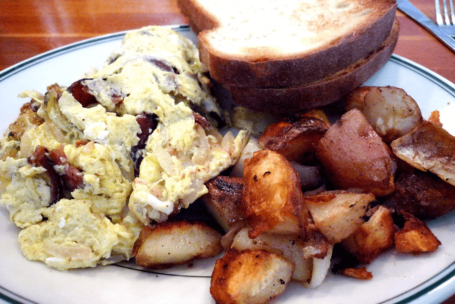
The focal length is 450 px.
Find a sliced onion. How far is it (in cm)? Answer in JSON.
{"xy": [68, 251], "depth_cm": 23.4}
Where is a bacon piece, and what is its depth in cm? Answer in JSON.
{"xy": [143, 136], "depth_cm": 25.7}
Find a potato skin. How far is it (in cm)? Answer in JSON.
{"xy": [356, 156], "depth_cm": 23.6}
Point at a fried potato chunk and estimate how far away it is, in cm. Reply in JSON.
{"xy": [272, 195], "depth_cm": 21.9}
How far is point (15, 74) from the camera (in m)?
0.352
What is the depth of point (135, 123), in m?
0.254
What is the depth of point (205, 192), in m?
0.247
